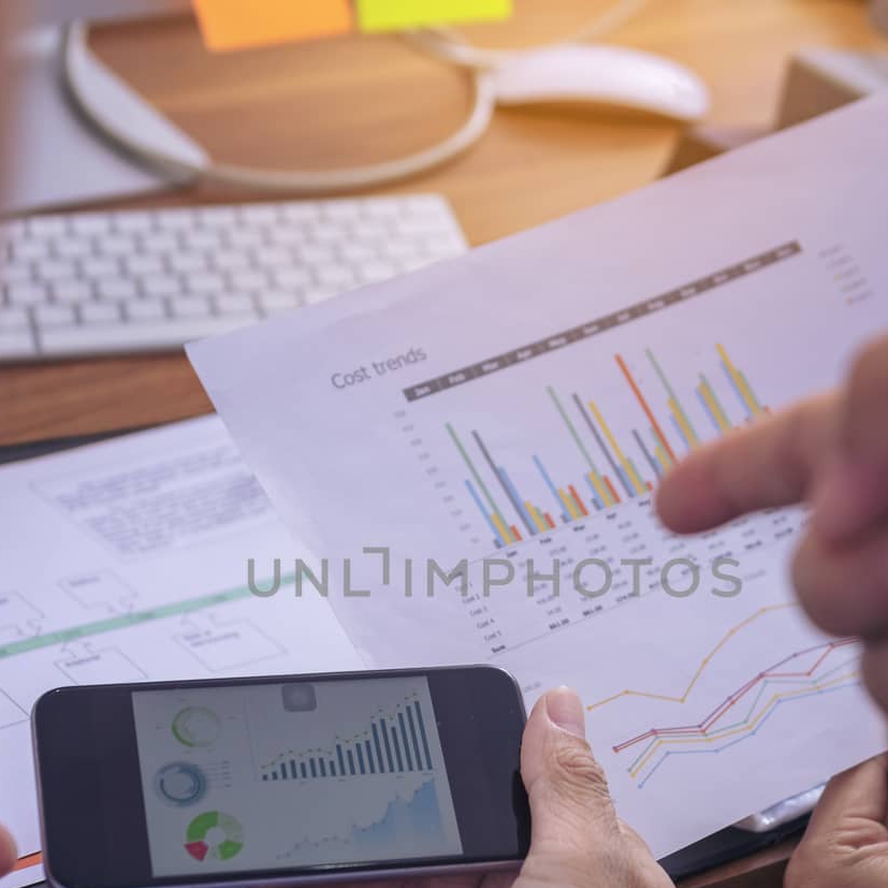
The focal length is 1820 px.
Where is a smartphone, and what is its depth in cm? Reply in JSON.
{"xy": [276, 781], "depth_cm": 52.2}
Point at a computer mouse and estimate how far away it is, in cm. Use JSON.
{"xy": [601, 81], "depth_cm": 80.9}
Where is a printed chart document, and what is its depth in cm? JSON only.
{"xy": [581, 430], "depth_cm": 60.2}
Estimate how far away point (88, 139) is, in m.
0.767
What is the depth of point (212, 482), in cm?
63.1
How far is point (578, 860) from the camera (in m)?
0.512
